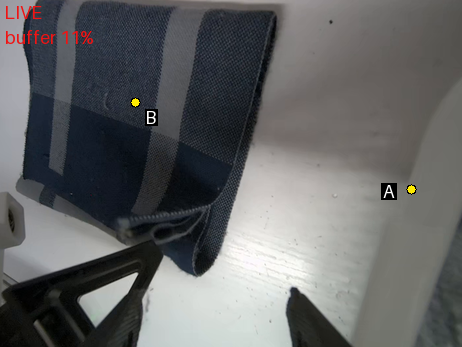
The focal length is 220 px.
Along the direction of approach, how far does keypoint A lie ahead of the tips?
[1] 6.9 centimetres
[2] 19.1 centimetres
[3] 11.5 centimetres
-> [1] 6.9 centimetres
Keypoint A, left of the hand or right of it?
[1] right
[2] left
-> [1] right
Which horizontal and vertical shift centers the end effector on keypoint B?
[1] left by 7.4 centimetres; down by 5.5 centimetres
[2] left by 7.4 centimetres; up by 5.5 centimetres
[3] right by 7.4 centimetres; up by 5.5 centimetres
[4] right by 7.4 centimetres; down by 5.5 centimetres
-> [2] left by 7.4 centimetres; up by 5.5 centimetres
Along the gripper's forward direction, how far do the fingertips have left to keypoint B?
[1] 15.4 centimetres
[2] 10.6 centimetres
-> [1] 15.4 centimetres
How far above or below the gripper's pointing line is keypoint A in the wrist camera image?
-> Up by 1.5 centimetres.
